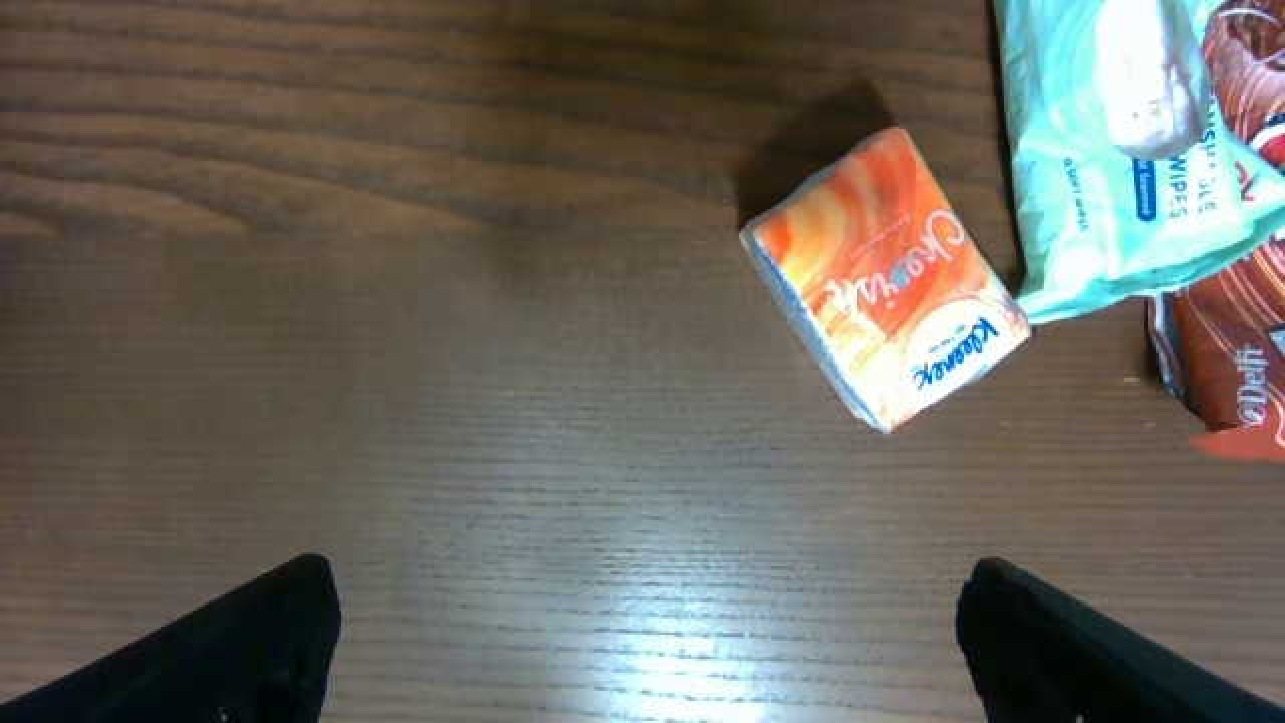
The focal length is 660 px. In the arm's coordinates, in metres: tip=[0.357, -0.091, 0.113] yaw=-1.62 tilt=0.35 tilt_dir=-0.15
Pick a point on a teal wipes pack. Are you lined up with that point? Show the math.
Teal wipes pack: pixel (1135, 223)
Where the gripper would land: (630, 426)
Gap right in the image ≈ 0.139 m
Gap up in the image ≈ 0.066 m
Image right, in the arm's axes = (cos(yaw), sin(yaw)) = (cos(-1.62), sin(-1.62)) = (-0.049, -0.999)
Image up, in the arm's axes = (-sin(yaw), cos(yaw)) = (0.999, -0.049)
Move = gap right × image right + gap up × image up = 0.139 × (-0.049, -0.999) + 0.066 × (0.999, -0.049) = (0.059, -0.142) m
New position = tip + move = (0.357, -0.091) + (0.059, -0.142) = (0.416, -0.233) m
Length of the move = √(0.059² + (-0.142)²) = 0.154 m
Lined up (within 0.02 m)? 0.154 ≥ 0.02, so no
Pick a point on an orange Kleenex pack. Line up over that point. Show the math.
Orange Kleenex pack: pixel (908, 320)
Where the gripper would land: (630, 426)
Gap right in the image ≈ 0.076 m
Gap up in the image ≈ 0.038 m
Image right, in the arm's axes = (cos(yaw), sin(yaw)) = (cos(-1.62), sin(-1.62)) = (-0.049, -0.999)
Image up, in the arm's axes = (-sin(yaw), cos(yaw)) = (0.999, -0.049)
Move = gap right × image right + gap up × image up = 0.076 × (-0.049, -0.999) + 0.038 × (0.999, -0.049) = (0.034, -0.078) m
New position = tip + move = (0.357, -0.091) + (0.034, -0.078) = (0.391, -0.169) m
Length of the move = √(0.034² + (-0.078)²) = 0.085 m
Lined up before the move (within 0.02 m)? 0.085 ≥ 0.02, so no
